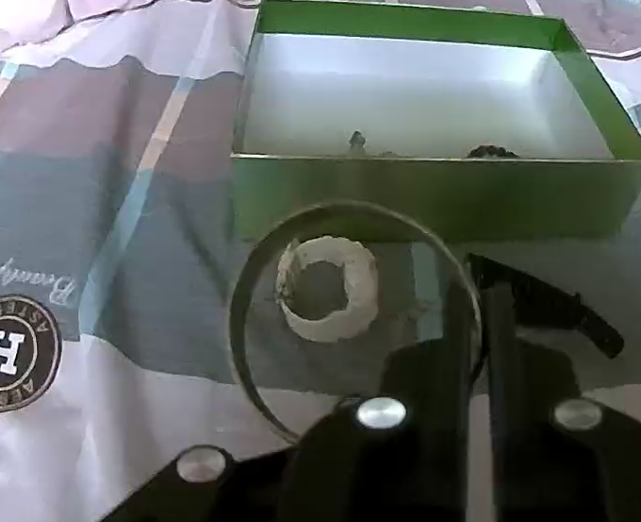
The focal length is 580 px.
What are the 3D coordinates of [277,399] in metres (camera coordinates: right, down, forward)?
(-0.025, 0.074, 0.306)

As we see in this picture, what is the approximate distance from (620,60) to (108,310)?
554mm

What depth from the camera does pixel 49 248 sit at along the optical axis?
14.20 inches

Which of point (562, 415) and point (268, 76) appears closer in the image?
point (562, 415)

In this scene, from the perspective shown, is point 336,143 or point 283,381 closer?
point 283,381

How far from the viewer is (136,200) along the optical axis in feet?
1.286

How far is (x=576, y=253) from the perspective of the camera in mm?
373

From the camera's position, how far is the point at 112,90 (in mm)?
460

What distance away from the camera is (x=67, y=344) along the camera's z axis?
0.319m

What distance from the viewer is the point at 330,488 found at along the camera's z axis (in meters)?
0.073

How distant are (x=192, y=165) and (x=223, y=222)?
0.061 meters

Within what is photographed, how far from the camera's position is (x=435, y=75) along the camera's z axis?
49.3 centimetres

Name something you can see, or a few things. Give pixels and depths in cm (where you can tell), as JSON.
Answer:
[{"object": "white beaded bracelet", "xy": [330, 293]}, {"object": "checked bedsheet", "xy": [3, 215], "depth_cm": 37.5}, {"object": "green box", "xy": [436, 206], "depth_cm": 35.2}]

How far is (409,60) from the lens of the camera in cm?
48.5

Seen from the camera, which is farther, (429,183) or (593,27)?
(593,27)

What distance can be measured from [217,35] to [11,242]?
289 mm

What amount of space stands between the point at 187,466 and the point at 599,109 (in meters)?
0.418

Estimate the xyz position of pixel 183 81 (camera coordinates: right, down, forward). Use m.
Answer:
(-0.125, -0.149, 0.482)
